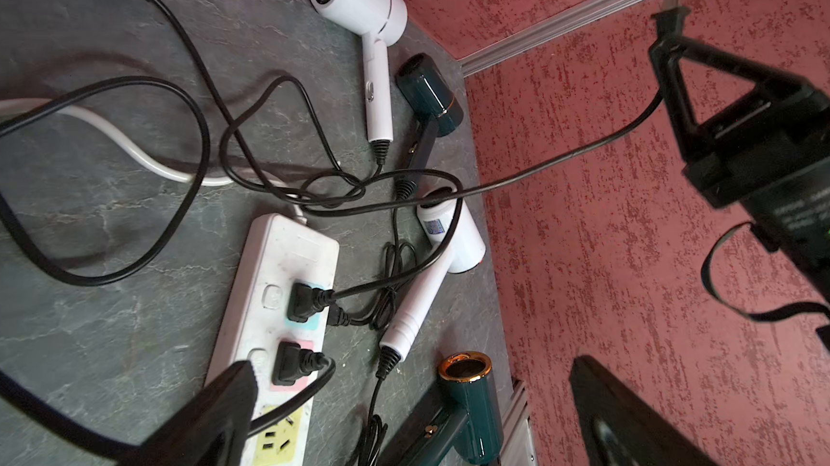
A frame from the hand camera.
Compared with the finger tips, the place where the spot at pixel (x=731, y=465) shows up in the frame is lower.
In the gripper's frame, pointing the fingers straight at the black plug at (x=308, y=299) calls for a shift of 0.081 metres left and 0.096 metres down.
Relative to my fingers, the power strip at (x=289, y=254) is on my left.
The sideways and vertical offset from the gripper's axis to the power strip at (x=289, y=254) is 0.101 metres left and 0.075 metres down.
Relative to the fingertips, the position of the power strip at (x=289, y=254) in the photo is higher.
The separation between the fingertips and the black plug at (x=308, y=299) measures 0.178 metres.
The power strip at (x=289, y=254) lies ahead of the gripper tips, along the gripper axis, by 0.153 metres.
